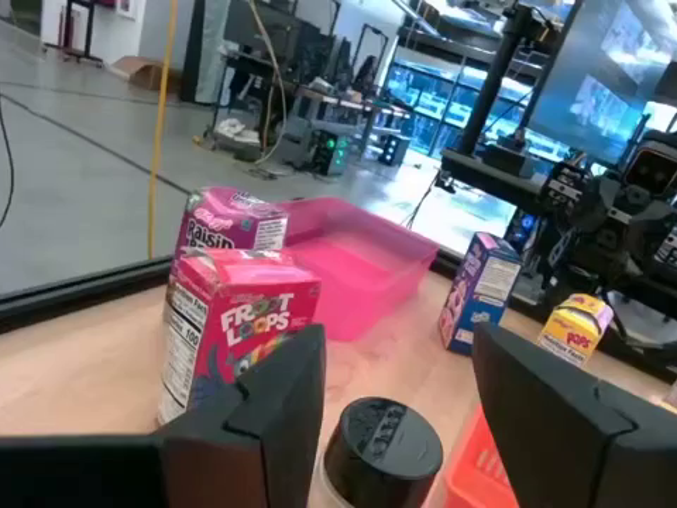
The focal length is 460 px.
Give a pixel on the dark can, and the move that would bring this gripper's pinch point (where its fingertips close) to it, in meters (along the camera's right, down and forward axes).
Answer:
(382,450), offset (0.002, 0.048, 0.048)

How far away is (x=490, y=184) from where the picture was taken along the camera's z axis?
115.7 centimetres

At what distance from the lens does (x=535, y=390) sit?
0.245ft

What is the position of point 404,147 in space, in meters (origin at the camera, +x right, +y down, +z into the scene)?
(0.683, -1.103, 4.729)

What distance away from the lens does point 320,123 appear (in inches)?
187.69

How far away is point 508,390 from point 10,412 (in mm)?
296

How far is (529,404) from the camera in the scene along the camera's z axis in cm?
7.7

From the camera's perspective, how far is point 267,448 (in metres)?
0.061

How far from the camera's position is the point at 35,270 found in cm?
187.6

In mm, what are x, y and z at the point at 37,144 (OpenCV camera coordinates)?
(-2086, -758, 3216)

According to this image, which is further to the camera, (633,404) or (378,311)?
(378,311)

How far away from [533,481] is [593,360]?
0.614m

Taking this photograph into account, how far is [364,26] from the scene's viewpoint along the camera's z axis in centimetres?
458.8

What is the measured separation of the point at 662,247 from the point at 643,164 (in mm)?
94

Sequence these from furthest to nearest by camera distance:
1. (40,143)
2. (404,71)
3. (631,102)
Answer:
(404,71) → (40,143) → (631,102)

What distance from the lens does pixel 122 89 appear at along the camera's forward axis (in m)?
5.490

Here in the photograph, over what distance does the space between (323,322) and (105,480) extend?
42.7cm

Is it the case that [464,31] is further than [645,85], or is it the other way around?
[464,31]
